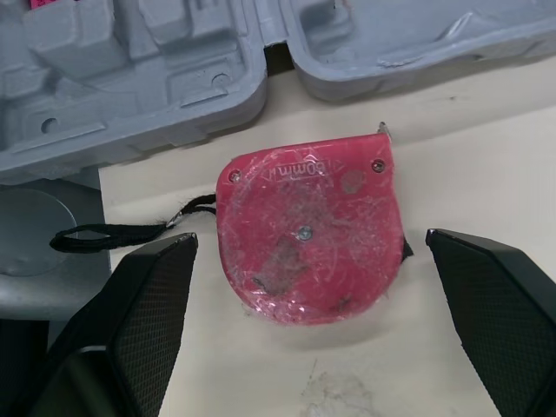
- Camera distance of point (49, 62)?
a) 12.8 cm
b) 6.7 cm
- a
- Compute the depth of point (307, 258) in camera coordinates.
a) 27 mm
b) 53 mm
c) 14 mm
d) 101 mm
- d
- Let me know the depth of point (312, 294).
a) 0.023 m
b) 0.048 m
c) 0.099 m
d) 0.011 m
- c
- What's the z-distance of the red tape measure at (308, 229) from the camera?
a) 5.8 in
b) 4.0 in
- b
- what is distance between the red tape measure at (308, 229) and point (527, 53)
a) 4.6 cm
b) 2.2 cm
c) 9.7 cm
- c
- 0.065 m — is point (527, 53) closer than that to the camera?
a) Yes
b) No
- b
